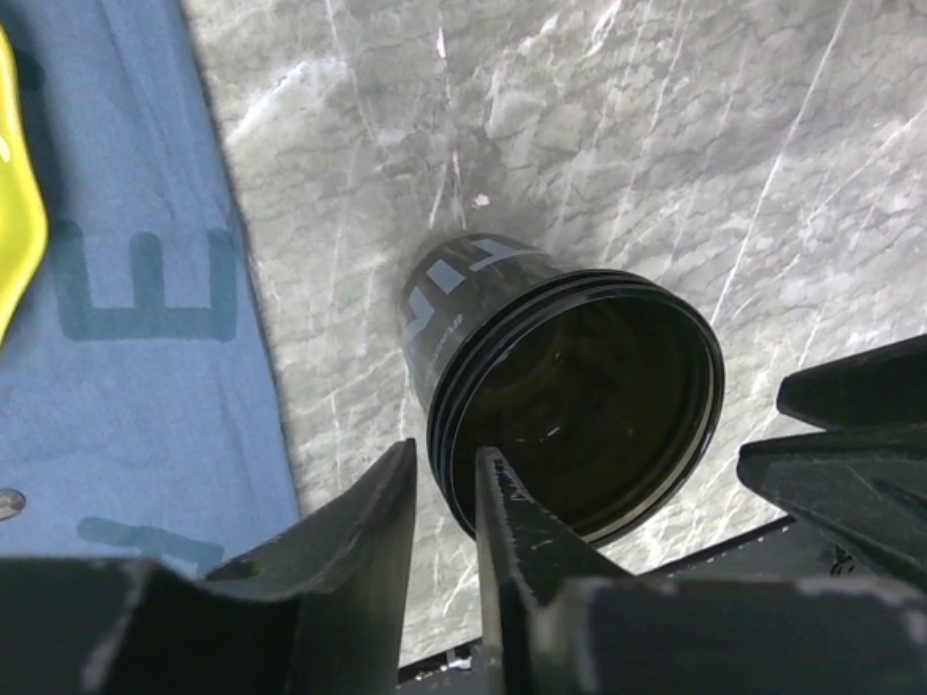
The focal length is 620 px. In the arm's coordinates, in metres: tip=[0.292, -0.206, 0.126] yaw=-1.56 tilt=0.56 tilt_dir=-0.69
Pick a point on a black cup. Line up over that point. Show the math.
Black cup: at (587, 372)
Where the gripper would land: (435, 441)
Offset right in the image: about 0.064 m
Offset up in the image: about -0.007 m (measured in the arm's xy plane; from this camera angle, the point appears above the landing spot)
Image right, in the arm's axes = (cos(yaw), sin(yaw)) = (cos(-1.56), sin(-1.56)) = (0.011, -1.000)
Image up, in the arm's axes = (-sin(yaw), cos(yaw)) = (1.000, 0.011)
Move = offset right * image right + offset up * image up = 0.064 * (0.011, -1.000) + (-0.007) * (1.000, 0.011) = (-0.006, -0.064) m
New position = tip + move = (0.292, -0.206) + (-0.006, -0.064) = (0.286, -0.270) m
Length of the move = sqrt((-0.006)^2 + (-0.064)^2) = 0.064 m
Already lined up (within 0.02 m)? 0.064 >= 0.02, so no
